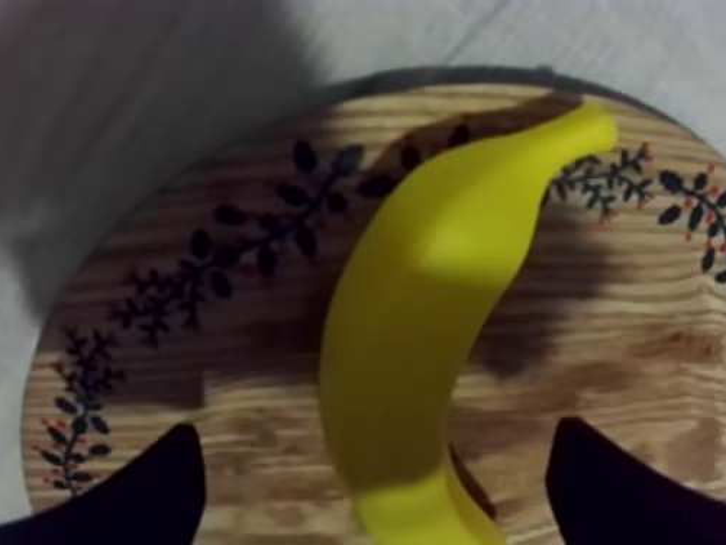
Input: Would you say the yellow toy banana @ [445, 306] sits under 0.079 m away from the camera?
A) Yes B) No
Output: B
Input: Give me the depth of pixel [567, 71].
A) 0.140 m B) 0.254 m
Output: A
Input: What distance separates pixel [284, 344] from the camera?
A) 0.154 m B) 0.082 m
Output: A
